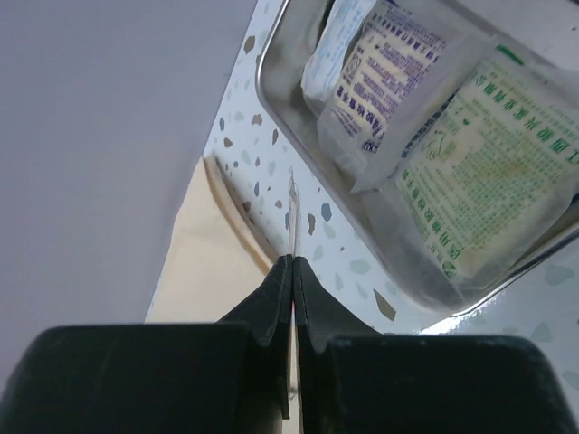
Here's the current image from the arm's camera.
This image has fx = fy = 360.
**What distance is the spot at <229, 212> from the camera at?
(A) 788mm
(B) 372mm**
(B) 372mm

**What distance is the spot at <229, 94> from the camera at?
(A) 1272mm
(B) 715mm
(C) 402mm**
(C) 402mm

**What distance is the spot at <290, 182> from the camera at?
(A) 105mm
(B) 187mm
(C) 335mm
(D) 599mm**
(C) 335mm

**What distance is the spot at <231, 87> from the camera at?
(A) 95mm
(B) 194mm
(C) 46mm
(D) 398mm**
(D) 398mm

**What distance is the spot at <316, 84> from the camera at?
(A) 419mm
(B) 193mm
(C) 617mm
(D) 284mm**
(D) 284mm

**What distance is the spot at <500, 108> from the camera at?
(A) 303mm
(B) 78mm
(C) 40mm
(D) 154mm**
(D) 154mm

